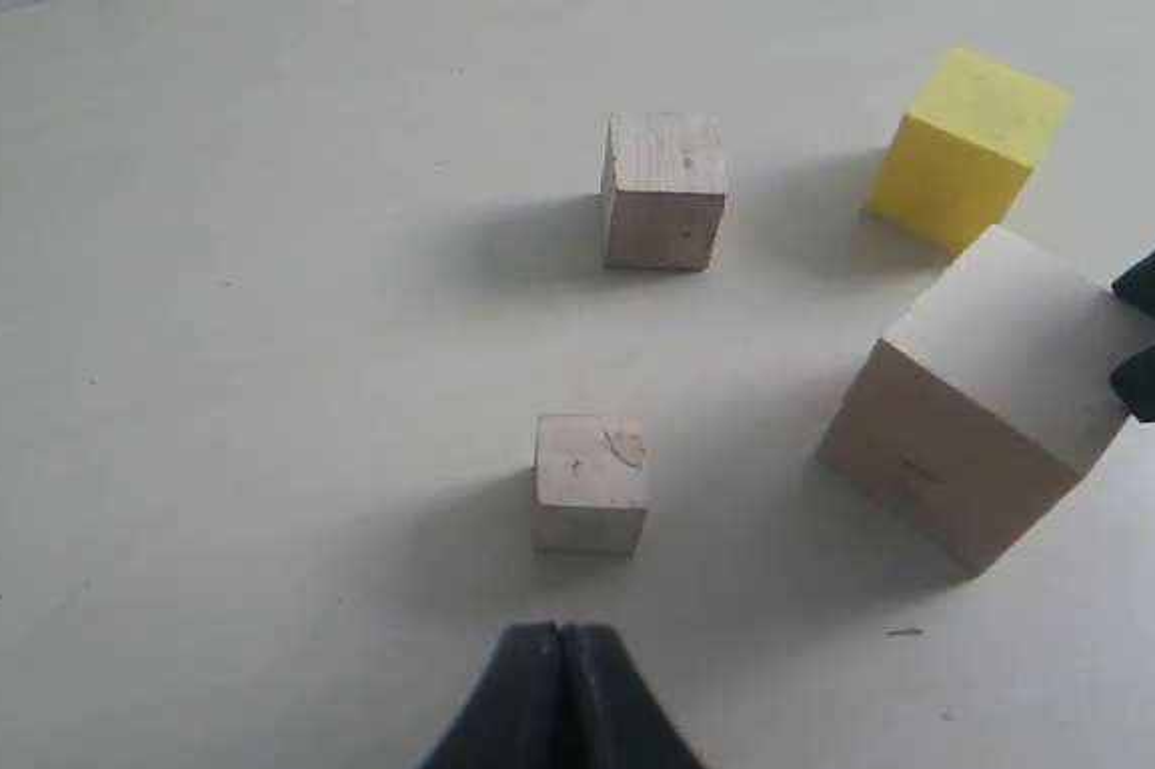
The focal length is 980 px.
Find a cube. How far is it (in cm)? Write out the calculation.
Position in the image: (973, 135)
Opposite edges: (903, 118), (1026, 181)
Span in pixels = √((1026 - 903)² + (181 - 118)²) = 138 px
True span ≈ 5.9 cm
Distance = focal length · true span / span in pixels = 980 · 5.9 / 138 = 41.9 cm
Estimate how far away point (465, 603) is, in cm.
36.7
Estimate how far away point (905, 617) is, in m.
0.374
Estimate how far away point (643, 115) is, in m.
0.444
